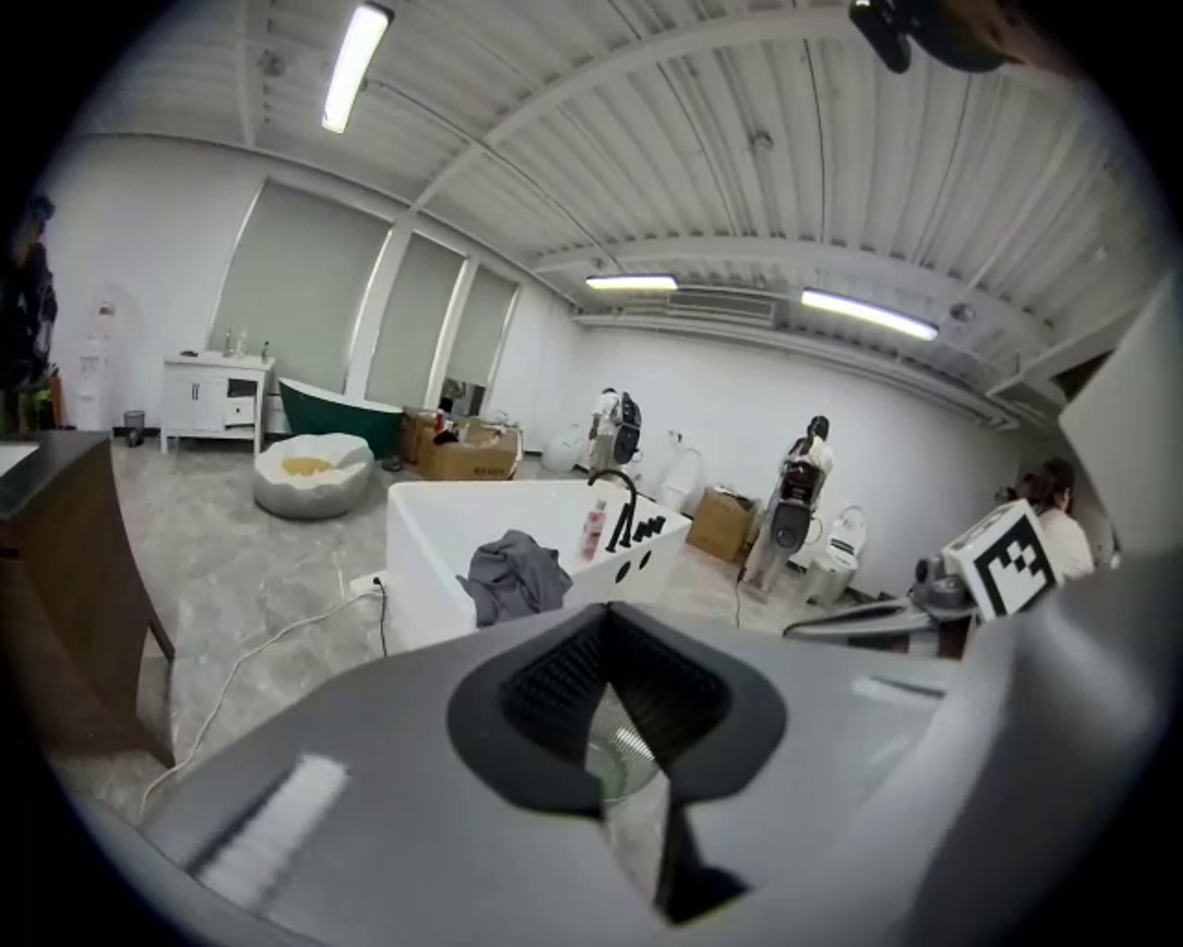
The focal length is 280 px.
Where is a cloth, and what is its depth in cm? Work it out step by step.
Location: (514, 578)
Endpoints: (472, 595), (558, 559)
Size in the image = sqrt((558 - 472)^2 + (595 - 559)^2) = 93 px
True size: about 20.7 cm
Distance from the camera = focal length * true size / size in the image = 280 * 20.7 / 93 = 62.3 cm
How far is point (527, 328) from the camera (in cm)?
369.7
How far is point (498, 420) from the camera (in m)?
2.574
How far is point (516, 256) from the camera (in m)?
2.970
